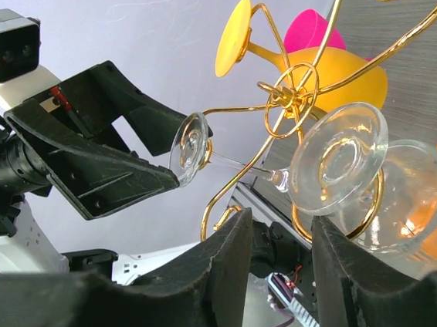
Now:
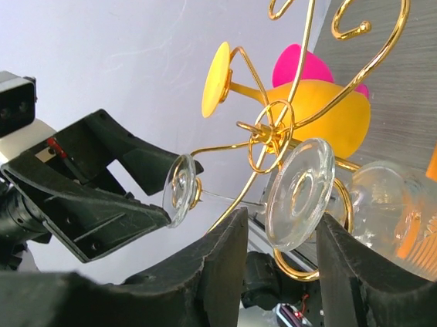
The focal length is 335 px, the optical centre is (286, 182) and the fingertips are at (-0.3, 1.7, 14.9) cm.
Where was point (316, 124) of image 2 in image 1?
[337, 93]
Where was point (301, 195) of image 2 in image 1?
[336, 161]
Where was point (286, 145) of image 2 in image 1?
[309, 110]
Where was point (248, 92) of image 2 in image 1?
[264, 54]
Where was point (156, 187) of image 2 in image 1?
[162, 148]
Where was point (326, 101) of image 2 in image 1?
[352, 69]
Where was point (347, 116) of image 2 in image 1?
[365, 89]
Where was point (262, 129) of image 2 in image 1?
[283, 91]
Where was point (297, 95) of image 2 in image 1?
[322, 59]
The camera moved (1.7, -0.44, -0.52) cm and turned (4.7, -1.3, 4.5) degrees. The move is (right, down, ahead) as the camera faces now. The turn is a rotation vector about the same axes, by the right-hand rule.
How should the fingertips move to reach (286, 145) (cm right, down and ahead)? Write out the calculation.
In image 1: (309, 110)
Lens distortion: small
Without the rotation = (309, 110) rotated by (-4.7, 1.3, -4.5) degrees = (312, 136)
Disparity in x = 312 - 286 = 26 px
Pixels from centre = 312 - 286 = 26 px
Depth = (focal length × move right - pixels from centre × move ahead) / disparity = (335 × 1.7 - 26 × (-0.52)) / 26 = (569.5 - (-13.52)) / 26 = 583.02 / 26 = 22.4 cm
Right of the camera = (x - centre x) × depth / focal length = (286 - 286) × 22.4 / 335 = 0.0 cm
Down from the camera = (y - centre y) × depth / focal length = (145 - 182) × 22.4 / 335 = -2.5 cm
From the fingertips = (right, down, depth) - fingertips = (0.0, -2.5, 22.4) - (-0.3, 1.7, 14.9) = (0.3, -4.2, 7.5) cm
Between the fingers? no
